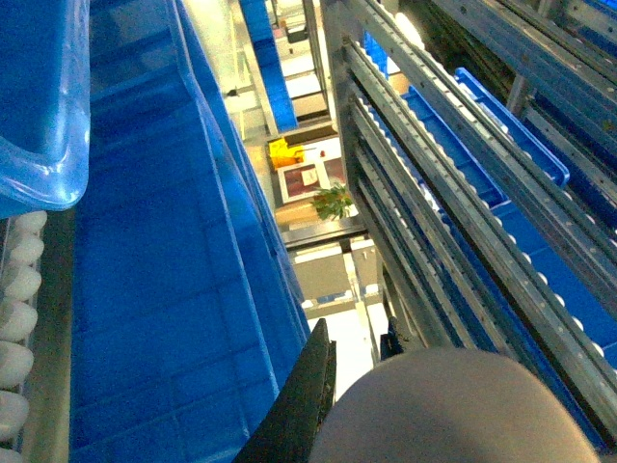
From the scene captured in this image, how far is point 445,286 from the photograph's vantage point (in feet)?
2.975

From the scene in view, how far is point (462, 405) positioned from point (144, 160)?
0.480m

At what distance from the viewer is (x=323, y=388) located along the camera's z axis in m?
0.082

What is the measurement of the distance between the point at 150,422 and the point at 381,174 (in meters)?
0.875

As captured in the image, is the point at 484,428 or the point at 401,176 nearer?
the point at 484,428

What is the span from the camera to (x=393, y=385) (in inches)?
2.79

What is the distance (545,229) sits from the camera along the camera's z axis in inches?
17.86

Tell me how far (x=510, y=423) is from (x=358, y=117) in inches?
40.11

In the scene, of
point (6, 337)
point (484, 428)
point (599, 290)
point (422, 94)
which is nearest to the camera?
point (484, 428)

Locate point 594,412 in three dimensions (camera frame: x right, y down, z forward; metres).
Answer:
(0.353, 0.221, 0.497)

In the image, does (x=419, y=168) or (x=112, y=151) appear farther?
(x=419, y=168)

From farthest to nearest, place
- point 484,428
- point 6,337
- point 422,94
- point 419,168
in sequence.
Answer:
point 419,168
point 422,94
point 6,337
point 484,428

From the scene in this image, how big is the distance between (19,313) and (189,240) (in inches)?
6.03

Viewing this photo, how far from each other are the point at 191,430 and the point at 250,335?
0.273 feet

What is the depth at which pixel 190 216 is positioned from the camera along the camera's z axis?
41.0cm

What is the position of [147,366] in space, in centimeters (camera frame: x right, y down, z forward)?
(-14.4, 10.5, 32.3)

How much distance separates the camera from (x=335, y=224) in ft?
4.320

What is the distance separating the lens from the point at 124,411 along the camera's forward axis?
0.301 m

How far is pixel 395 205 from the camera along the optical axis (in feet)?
3.391

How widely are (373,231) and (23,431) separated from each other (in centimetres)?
105.3

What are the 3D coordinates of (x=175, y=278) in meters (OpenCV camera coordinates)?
(-0.136, 0.036, 0.369)

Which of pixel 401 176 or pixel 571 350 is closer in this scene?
pixel 571 350

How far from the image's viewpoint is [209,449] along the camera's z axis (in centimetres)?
28.5
